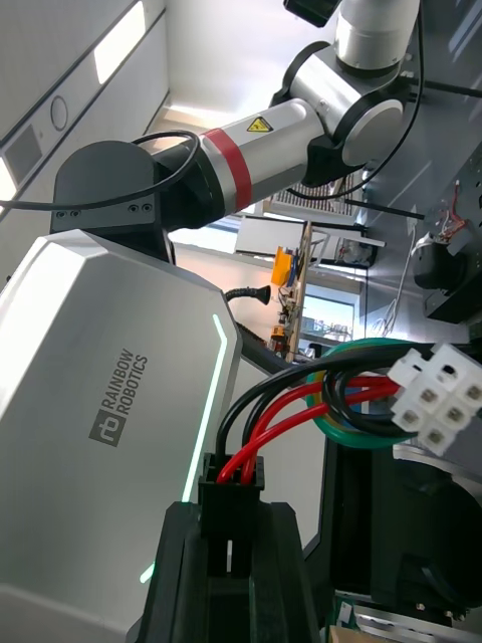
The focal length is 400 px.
How far off is the spot at pixel x=143, y=227 from the spot at pixel x=186, y=305 (cm)? Just the number.
10.9
Determine whether the spot at pixel x=445, y=175 or the spot at pixel x=143, y=227 is closer to the camera.
spot at pixel x=143, y=227
i need the depth for the spot at pixel x=186, y=305
Give it in cm. Just the number.
27.8
